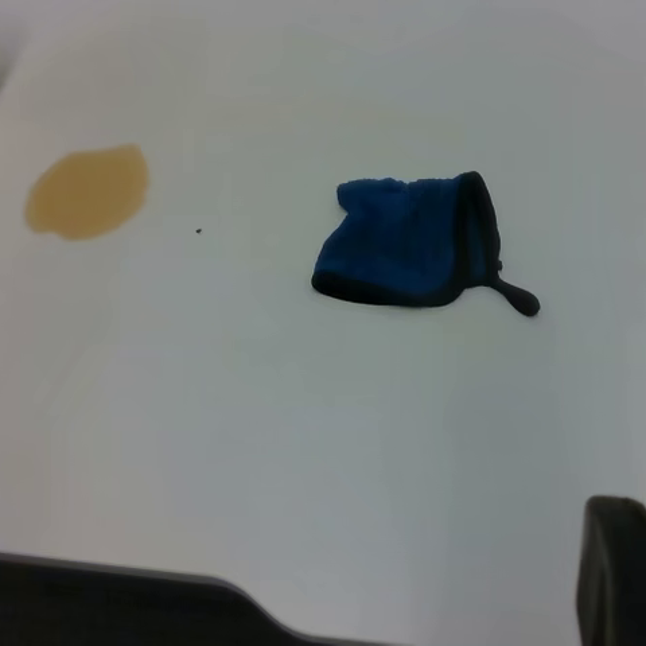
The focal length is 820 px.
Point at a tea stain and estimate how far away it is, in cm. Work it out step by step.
Pixel: (92, 191)
Endpoints: (28, 203), (147, 185)
Size in pixels = sqrt((147 - 28)^2 + (203 - 185)^2) = 120 px
True size: about 8.7 cm
Distance = focal length * true size / size in pixels = 820 * 8.7 / 120 = 59.4 cm
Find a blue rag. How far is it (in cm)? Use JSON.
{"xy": [415, 242], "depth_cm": 58.0}
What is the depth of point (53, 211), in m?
0.603
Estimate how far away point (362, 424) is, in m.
0.510
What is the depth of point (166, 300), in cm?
56.0
